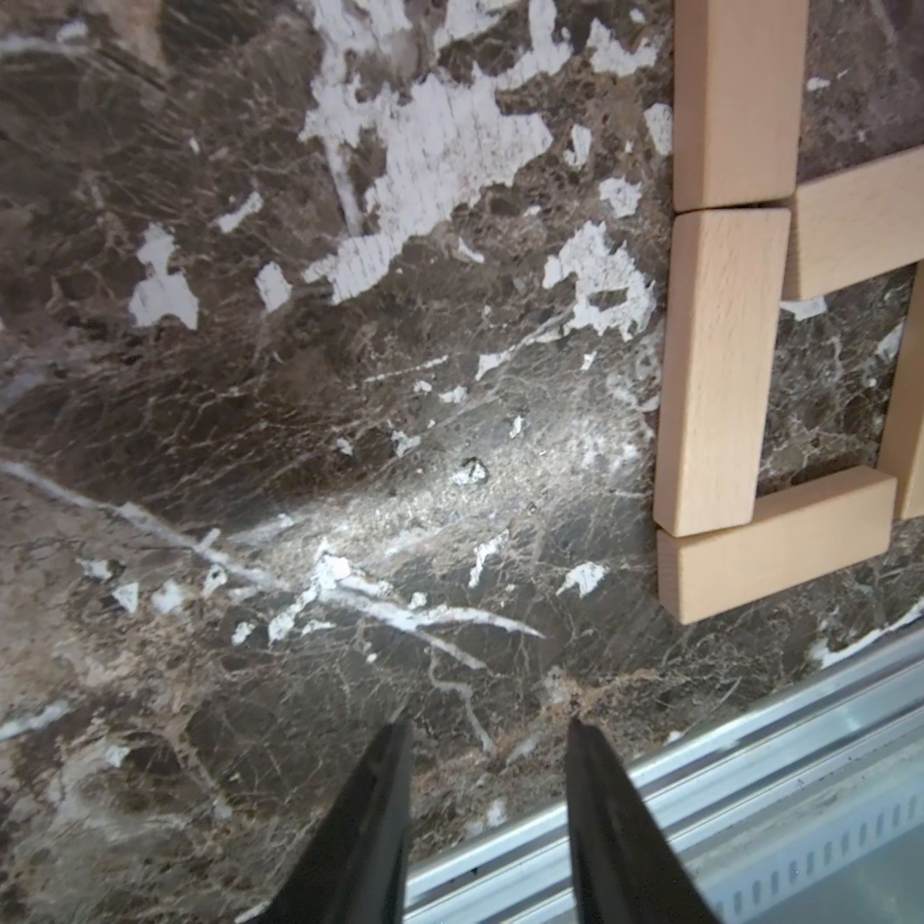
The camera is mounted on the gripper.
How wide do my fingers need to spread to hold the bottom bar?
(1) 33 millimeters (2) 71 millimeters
(1)

